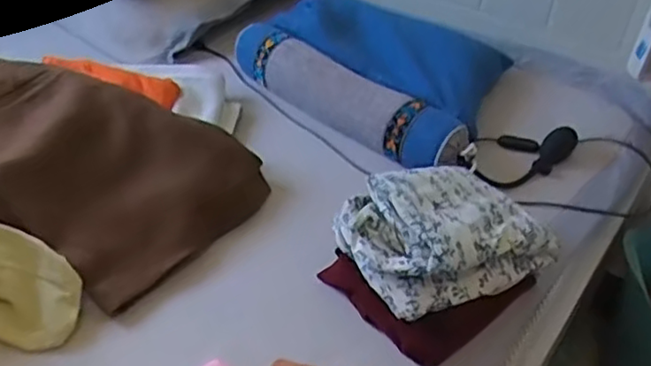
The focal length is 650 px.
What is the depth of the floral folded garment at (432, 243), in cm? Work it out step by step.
Edge pixels: (335, 242), (557, 242)
Physical span ≈ 24.0 cm
Span in pixels = 557 - 335 = 222 px
Distance from the camera = focal length * physical span / span in pixels = 650 * 24.0 / 222 = 70.3 cm
